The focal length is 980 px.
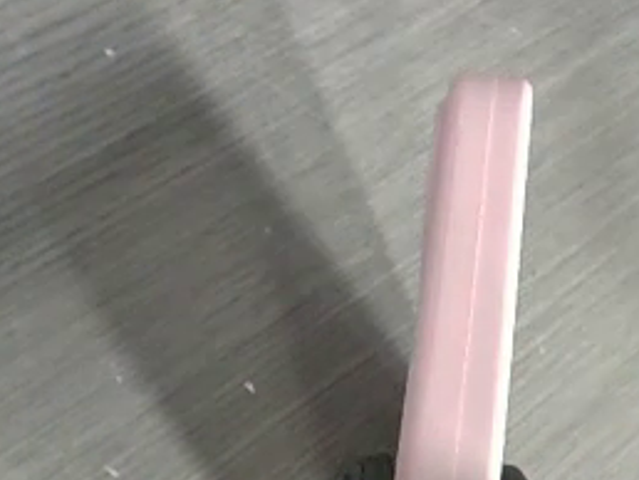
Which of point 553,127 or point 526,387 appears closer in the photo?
point 553,127

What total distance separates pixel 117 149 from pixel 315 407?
0.078 metres

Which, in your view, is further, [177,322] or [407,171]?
[407,171]

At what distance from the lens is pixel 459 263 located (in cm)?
12.3

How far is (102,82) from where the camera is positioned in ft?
0.608

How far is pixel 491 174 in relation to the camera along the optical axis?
12.6 centimetres

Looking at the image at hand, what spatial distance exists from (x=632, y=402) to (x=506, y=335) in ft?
0.651

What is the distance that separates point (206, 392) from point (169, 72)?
0.068m

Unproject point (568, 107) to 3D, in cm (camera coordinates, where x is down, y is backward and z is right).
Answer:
(-3.4, -24.9, 6.4)

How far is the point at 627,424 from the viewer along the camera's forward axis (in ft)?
0.992

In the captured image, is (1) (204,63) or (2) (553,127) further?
(2) (553,127)

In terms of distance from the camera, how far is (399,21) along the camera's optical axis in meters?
0.215

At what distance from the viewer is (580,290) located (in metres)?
0.271

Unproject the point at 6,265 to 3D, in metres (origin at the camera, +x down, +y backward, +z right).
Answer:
(0.005, -0.185, -0.056)

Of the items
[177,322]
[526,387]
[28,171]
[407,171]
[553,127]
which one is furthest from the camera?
[526,387]

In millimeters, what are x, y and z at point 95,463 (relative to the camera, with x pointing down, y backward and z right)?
(46, -205, -46)

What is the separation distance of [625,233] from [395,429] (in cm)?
9.0

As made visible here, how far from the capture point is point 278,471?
0.230 meters

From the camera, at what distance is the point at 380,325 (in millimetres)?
235

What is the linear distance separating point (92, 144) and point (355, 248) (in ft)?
0.212

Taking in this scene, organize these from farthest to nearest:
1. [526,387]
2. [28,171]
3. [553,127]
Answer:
[526,387] → [553,127] → [28,171]

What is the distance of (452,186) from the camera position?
0.416 feet

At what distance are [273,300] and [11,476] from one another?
64 millimetres
